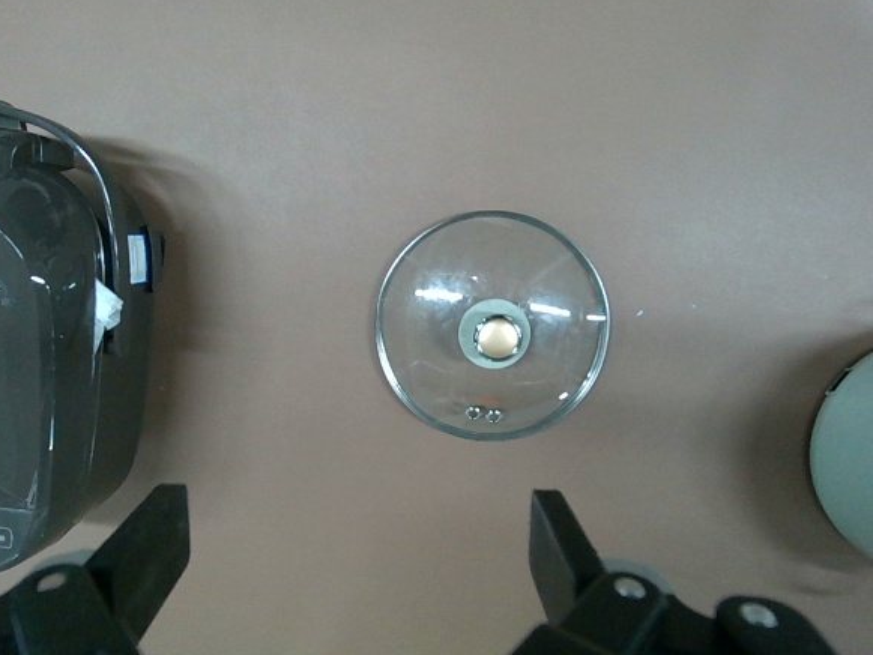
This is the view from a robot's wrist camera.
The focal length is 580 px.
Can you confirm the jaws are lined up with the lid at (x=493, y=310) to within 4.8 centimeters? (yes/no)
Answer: no
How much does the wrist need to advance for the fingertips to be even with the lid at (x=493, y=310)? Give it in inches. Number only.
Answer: 15.8
